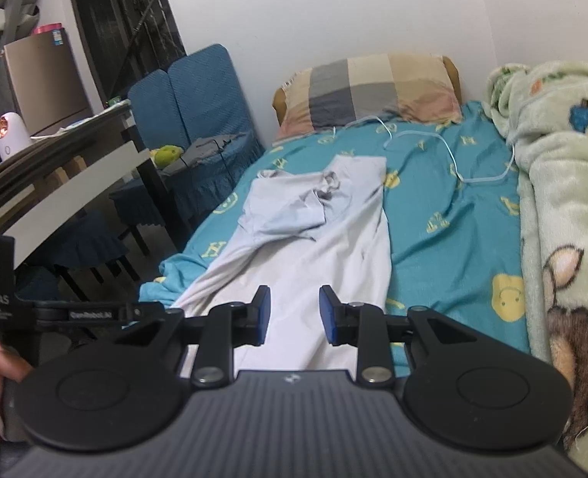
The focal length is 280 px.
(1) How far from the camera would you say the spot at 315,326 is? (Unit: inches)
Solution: about 10.8 in
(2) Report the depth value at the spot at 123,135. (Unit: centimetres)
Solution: about 80.6 cm
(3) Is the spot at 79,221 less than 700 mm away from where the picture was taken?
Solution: nope
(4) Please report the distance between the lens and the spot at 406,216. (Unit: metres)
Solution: about 0.461 m
